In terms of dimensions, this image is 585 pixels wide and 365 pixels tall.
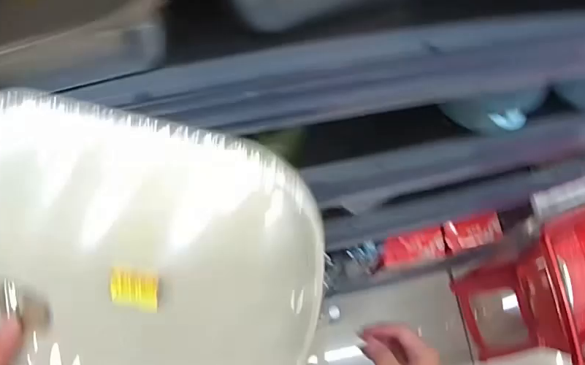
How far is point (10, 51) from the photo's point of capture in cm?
24.3

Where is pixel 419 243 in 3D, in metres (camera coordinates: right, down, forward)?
(0.333, 0.164, 1.149)

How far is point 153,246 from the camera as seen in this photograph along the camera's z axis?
6.84 inches

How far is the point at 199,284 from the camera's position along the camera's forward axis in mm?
175

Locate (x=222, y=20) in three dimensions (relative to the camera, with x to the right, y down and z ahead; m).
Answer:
(-0.050, -0.116, 0.307)

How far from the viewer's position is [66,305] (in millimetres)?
179

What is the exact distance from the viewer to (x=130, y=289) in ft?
0.581

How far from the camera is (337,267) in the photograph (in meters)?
1.055

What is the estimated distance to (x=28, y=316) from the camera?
179 millimetres

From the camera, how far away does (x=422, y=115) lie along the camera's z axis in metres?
0.530

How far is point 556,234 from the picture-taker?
3.281 ft

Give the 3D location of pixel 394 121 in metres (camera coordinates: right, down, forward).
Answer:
(0.122, -0.072, 0.528)
